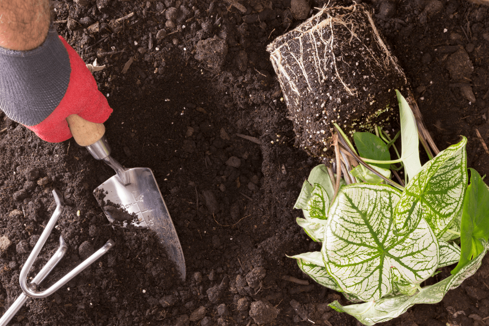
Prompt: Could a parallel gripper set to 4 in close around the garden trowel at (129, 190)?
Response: Yes.

